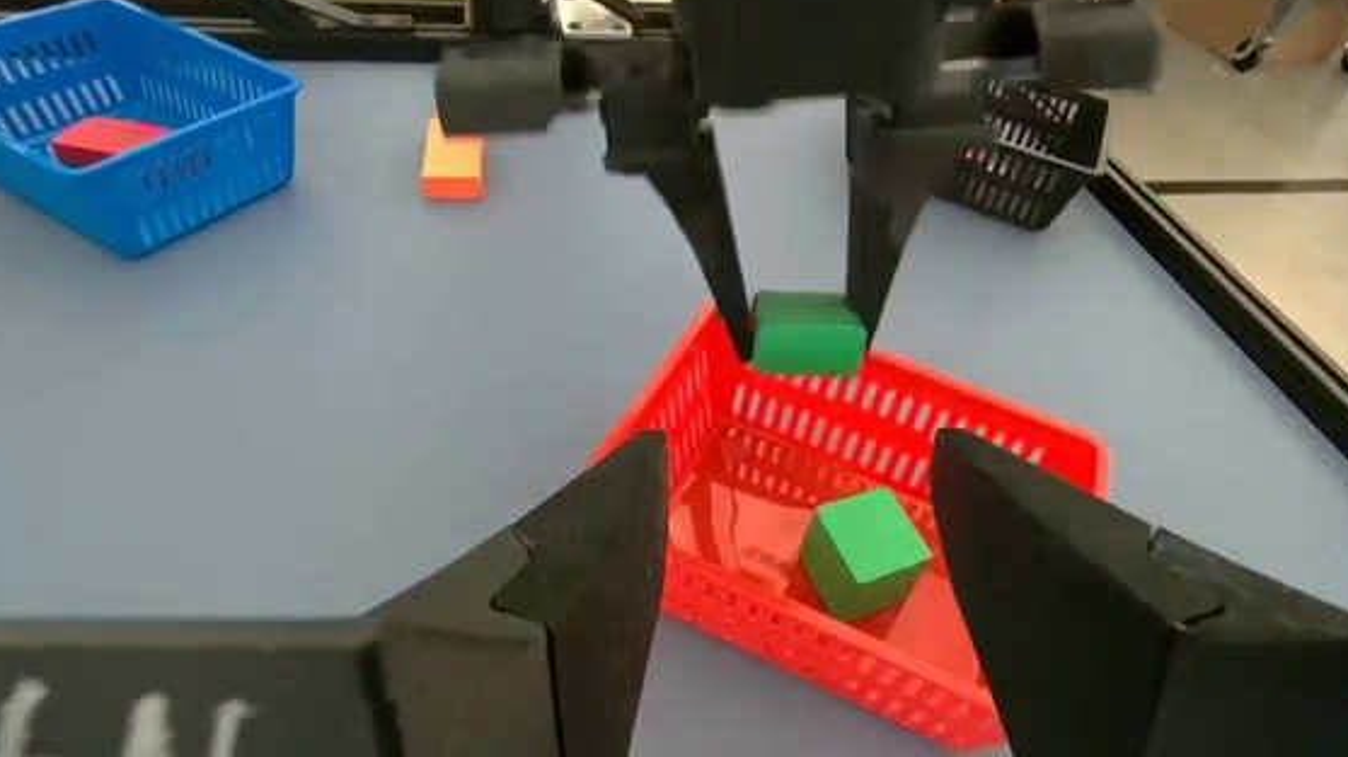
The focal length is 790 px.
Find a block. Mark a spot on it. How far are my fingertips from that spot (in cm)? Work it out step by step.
Where the fingertips would meet: at (799, 459), depth ~ 10.9 cm
Block: at (807, 332), depth ~ 23.2 cm
Forward = object depth - fingertip depth = 23.2 - 10.9 = 12.3 cm
Right of the fingertips ~ 1.4 cm
Down from the fingertips ~ -1.7 cm
Distance = sqrt(forward**2 + right**2 + down**2) = sqrt(12.3**2 + 1.4**2 + (-1.7)**2) = 12.5 cm
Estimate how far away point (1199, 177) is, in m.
2.298
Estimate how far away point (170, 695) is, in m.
0.035
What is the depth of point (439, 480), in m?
0.289
